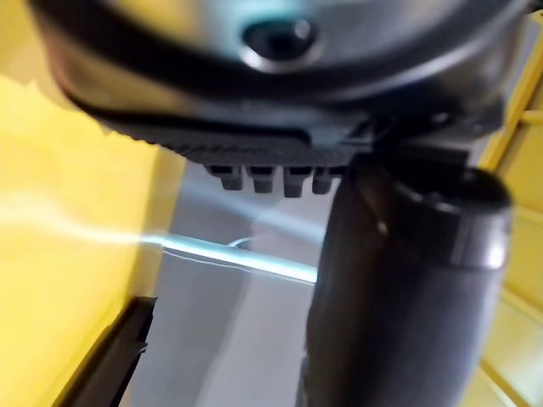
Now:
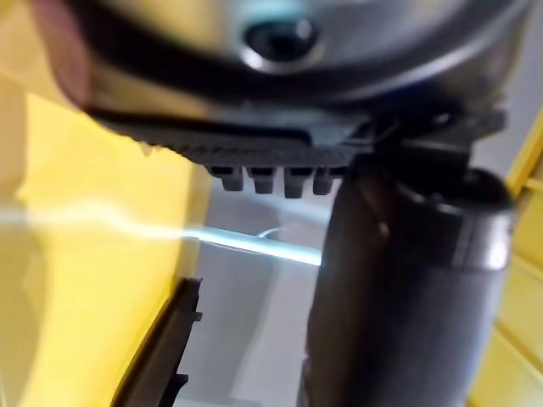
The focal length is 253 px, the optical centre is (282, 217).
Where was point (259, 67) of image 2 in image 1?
moved
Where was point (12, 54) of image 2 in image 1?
out of view
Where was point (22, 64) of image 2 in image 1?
out of view
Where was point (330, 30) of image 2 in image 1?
on the gripper
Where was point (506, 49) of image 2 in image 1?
on the gripper
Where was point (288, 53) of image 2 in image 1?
on the gripper
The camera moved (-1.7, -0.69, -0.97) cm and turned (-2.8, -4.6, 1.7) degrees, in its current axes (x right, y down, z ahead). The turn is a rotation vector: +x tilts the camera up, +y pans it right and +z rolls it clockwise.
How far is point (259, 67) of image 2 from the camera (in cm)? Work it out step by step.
Match in image 1: it moved, so can't triangulate
Estimated depth: about 4.7 cm
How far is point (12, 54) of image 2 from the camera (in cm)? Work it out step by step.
Match in image 1: out of view, so can't triangulate
Estimated depth: about 7.2 cm
